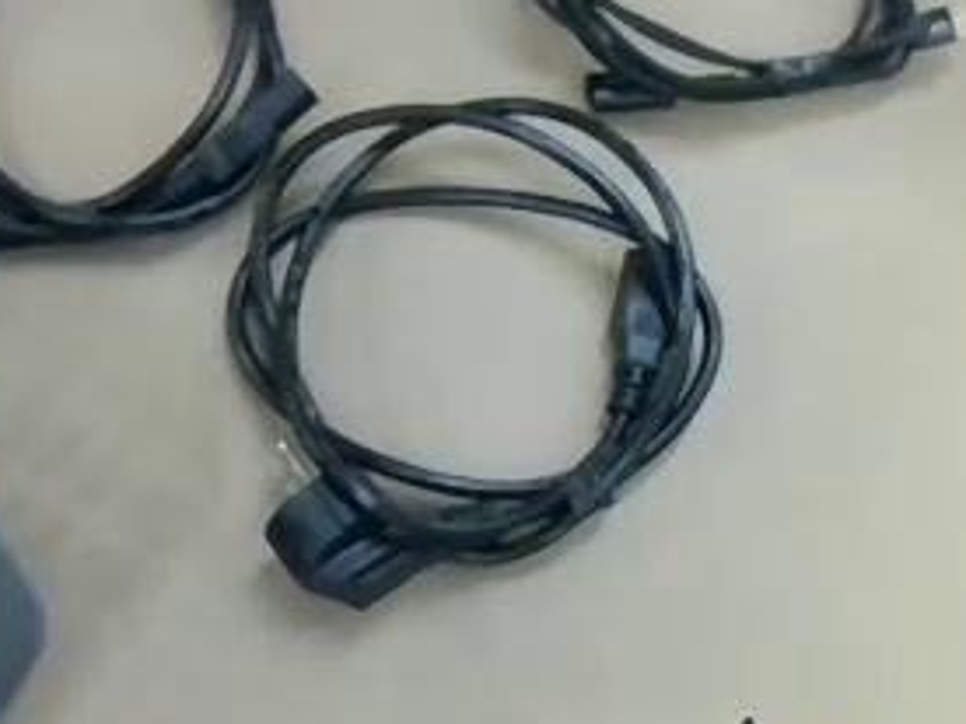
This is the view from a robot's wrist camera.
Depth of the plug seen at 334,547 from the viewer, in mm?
369 millimeters.
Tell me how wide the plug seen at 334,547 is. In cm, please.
2.9 centimeters.
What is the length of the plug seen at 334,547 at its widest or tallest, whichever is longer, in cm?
4.2 centimeters.
